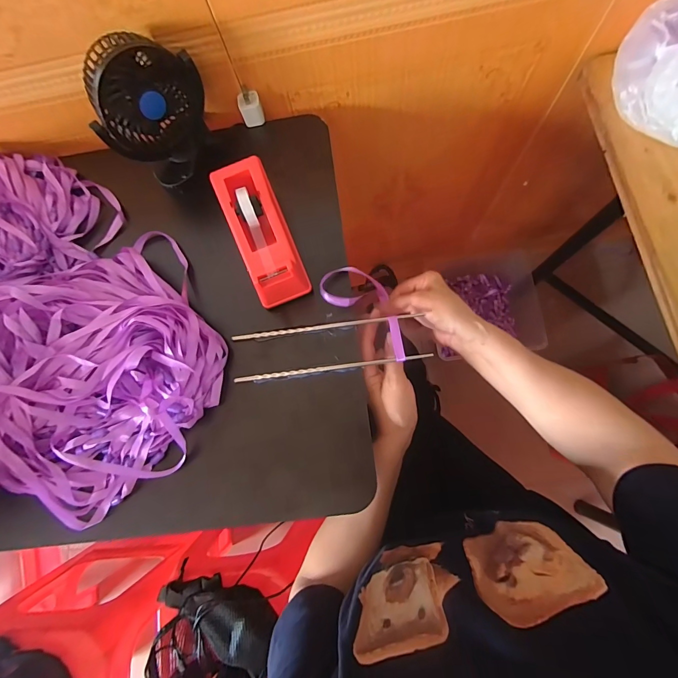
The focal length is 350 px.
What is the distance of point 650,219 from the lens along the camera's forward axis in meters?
0.418

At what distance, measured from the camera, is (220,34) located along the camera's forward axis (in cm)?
38.7

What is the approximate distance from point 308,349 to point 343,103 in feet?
1.167

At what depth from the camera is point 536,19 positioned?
425 mm

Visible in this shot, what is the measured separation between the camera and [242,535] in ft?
3.687

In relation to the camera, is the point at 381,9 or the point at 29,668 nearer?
the point at 381,9

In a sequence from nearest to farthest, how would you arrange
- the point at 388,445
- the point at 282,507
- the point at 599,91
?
the point at 282,507 → the point at 388,445 → the point at 599,91

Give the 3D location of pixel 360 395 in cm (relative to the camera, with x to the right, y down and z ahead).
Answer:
(2.3, 6.2, 38.6)

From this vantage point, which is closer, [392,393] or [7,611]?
[392,393]

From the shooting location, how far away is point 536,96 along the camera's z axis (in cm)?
53.0

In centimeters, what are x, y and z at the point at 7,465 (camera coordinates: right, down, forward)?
(-34.9, 13.3, 37.0)

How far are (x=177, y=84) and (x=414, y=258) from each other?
0.744 meters

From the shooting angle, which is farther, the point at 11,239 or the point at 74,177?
the point at 74,177

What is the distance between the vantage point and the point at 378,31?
16.14 inches

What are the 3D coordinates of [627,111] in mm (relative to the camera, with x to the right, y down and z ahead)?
(359, -283, 438)

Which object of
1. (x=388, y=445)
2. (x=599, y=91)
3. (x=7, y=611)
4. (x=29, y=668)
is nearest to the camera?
(x=388, y=445)

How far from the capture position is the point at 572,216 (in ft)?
2.703

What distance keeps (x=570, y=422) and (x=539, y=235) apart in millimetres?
714

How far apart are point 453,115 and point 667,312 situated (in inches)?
15.86

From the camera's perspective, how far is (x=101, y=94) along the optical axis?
34.6 cm

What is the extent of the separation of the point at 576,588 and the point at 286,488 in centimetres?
25.0

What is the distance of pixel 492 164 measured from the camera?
0.707 m

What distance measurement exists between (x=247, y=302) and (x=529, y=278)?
917mm
